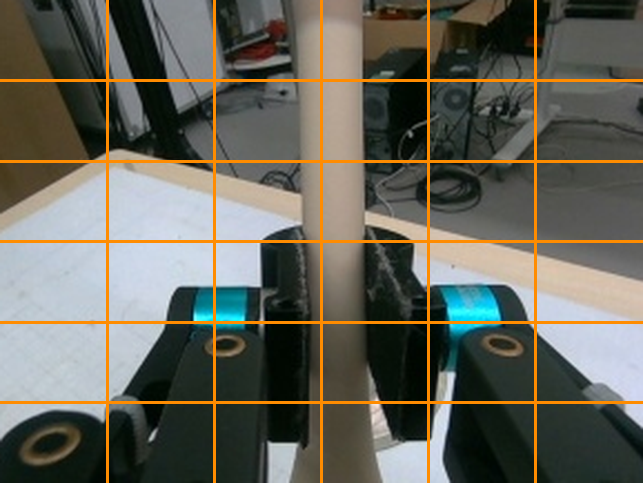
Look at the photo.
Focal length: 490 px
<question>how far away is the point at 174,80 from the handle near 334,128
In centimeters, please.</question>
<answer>roughly 247.3cm</answer>
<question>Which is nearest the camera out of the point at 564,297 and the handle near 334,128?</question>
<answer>the handle near 334,128</answer>
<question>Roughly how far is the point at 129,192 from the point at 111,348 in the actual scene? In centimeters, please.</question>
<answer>roughly 32.4cm</answer>
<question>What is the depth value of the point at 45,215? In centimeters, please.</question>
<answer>roughly 70.0cm</answer>
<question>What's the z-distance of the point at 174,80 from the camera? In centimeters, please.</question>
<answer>roughly 233.6cm</answer>
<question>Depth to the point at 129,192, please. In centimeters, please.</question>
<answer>roughly 71.9cm</answer>
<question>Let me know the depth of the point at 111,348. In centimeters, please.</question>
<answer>roughly 46.4cm</answer>
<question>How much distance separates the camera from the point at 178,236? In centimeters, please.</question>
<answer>roughly 60.6cm</answer>
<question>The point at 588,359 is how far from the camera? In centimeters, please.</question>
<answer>roughly 39.6cm</answer>
